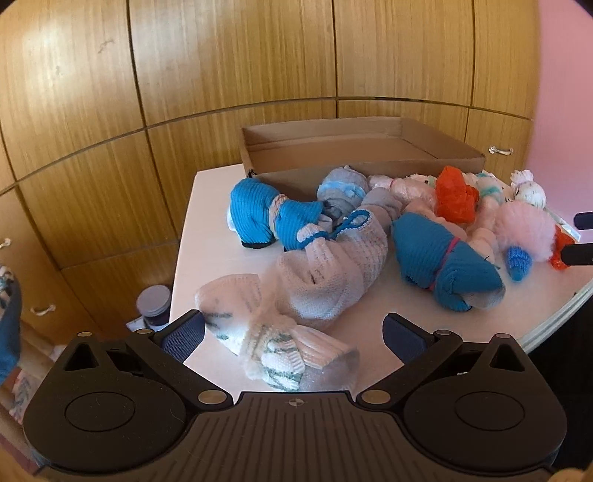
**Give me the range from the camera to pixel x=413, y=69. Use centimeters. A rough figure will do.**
About 42cm from the camera.

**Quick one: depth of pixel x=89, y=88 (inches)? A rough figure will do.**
About 11in.

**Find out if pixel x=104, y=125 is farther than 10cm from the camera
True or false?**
true

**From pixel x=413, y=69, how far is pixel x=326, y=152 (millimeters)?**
Best guess: 263mm.

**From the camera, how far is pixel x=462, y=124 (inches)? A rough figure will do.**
21in.

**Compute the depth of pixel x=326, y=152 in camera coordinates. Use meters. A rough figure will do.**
It's about 0.43m away.

